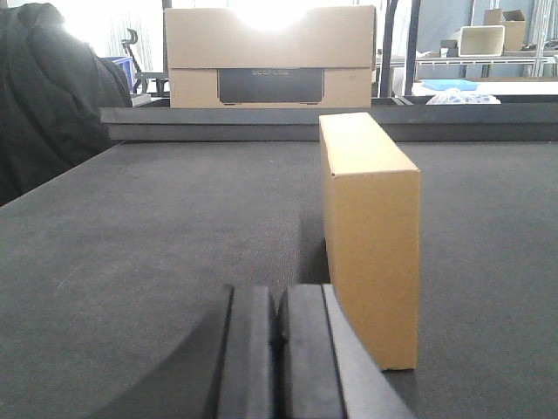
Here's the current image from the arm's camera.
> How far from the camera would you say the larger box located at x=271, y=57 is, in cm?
98.5 cm
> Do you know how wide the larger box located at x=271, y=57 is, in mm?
180 mm
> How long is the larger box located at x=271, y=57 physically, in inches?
18.3 in
